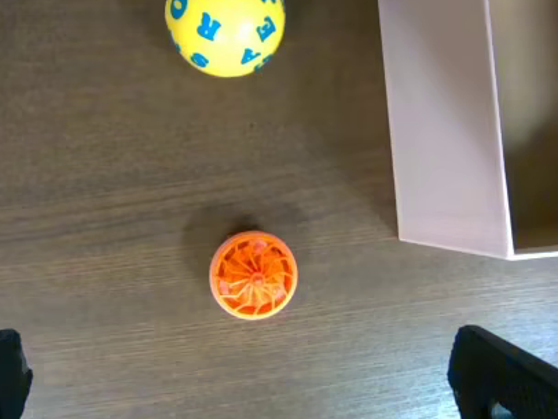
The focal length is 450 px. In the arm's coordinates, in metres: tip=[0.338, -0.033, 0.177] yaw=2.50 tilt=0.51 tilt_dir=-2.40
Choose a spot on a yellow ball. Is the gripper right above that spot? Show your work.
Yellow ball: at (224, 3)
Spot straight below the gripper: (212, 265)
Gap right in the image ≈ 0.002 m
Gap up in the image ≈ 0.135 m
Image right, in the arm's axes = (cos(yaw), sin(yaw)) = (cos(2.50), sin(2.50)) = (-0.801, 0.598)
Image up, in the arm's axes = (-sin(yaw), cos(yaw)) = (-0.598, -0.801)
Move = gap right × image right + gap up × image up = 0.002 × (-0.801, 0.598) + 0.135 × (-0.598, -0.801) = (-0.082, -0.107) m
Target = tip + move = (0.338, -0.033) + (-0.082, -0.107) = (0.256, -0.140) m
Distance to move = √((-0.082)² + (-0.107)²) = 0.135 m
Lined up (within 0.02 m)? 0.135 ≥ 0.02, so no
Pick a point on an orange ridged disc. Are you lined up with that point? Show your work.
Orange ridged disc: at (252, 276)
Spot straight below the gripper: (212, 265)
Gap right in the image ≈ 0.023 m
Gap up in the image ≈ -0.007 m
Image right, in the arm's axes = (cos(yaw), sin(yaw)) = (cos(2.50), sin(2.50)) = (-0.801, 0.598)
Image up, in the arm's axes = (-sin(yaw), cos(yaw)) = (-0.598, -0.801)
Move = gap right × image right + gap up × image up = 0.023 × (-0.801, 0.598) + (-0.007) × (-0.598, -0.801) = (-0.014, 0.019) m
Target = tip + move = (0.338, -0.033) + (-0.014, 0.019) = (0.324, -0.014) m
Distance to move = √((-0.014)² + 0.019²) = 0.024 m
Lined up (within 0.02 m)? 0.024 ≥ 0.02, so no
